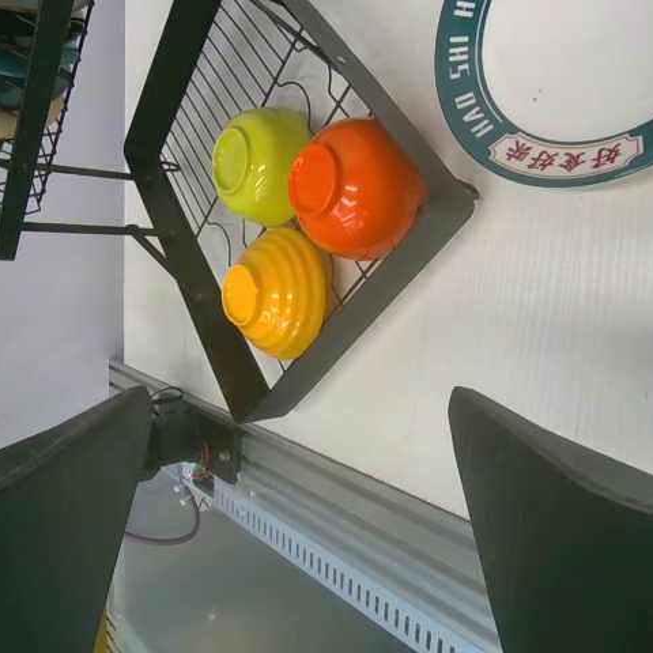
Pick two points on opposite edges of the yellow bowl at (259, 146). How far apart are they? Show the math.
True span ≈ 9.7 cm
Opposite edges: (245, 217), (270, 108)
Span in pixels = √((270 - 245)² + (217 - 108)²) = 112 px
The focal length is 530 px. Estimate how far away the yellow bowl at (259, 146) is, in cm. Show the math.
Depth = focal length · true span / span in pixels = 530 · 9.7 / 112 = 45.9 cm
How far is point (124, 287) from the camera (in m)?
0.880
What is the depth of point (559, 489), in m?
0.084
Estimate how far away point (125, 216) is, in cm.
86.7
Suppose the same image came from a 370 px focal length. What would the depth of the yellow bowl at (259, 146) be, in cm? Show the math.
Depth = focal length · true span / span in pixels = 370 · 9.7 / 112 = 32.0 cm
